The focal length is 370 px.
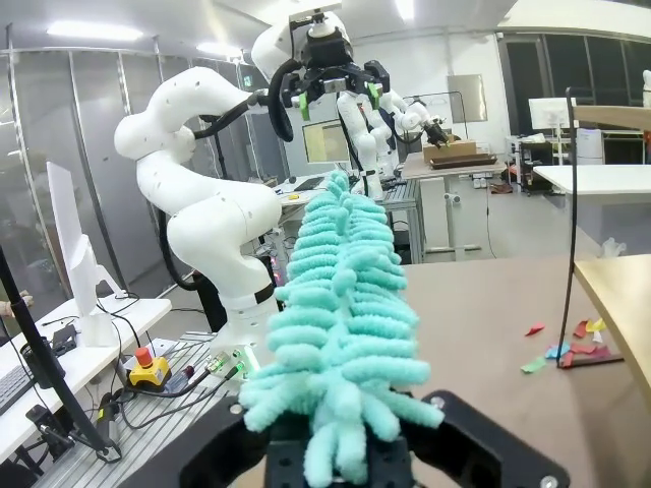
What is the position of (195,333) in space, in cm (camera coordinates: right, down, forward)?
(-38.0, 23.4, 100.3)

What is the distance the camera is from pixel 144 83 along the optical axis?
3.459 metres

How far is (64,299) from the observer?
2.598m

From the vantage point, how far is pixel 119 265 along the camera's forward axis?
335.7 centimetres

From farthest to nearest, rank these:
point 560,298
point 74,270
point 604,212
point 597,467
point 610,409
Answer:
point 604,212 → point 74,270 → point 560,298 → point 610,409 → point 597,467

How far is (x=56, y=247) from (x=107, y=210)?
764mm

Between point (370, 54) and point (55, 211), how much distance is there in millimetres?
5936

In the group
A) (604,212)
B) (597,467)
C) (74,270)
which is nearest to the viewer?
(597,467)

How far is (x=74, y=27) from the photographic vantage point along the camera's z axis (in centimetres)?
224.1

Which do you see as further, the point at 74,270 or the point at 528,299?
the point at 74,270

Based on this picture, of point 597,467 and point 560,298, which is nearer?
point 597,467

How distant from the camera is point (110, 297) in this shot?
1.054m

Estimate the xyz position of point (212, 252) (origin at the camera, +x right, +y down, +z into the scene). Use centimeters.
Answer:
(-20.5, -0.2, 63.4)

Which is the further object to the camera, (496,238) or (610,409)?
(496,238)

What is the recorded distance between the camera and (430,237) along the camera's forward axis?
319.4cm

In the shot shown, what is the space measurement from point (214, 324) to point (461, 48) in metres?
5.676

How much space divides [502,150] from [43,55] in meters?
6.663

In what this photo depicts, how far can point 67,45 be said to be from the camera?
7.884 feet

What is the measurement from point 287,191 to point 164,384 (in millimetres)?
2098

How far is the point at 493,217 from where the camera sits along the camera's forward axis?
12.548 ft

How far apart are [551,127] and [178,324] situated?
5309 mm

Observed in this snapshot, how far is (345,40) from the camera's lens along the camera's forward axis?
0.491m

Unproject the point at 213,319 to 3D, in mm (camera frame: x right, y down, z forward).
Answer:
(-780, 455, 2412)
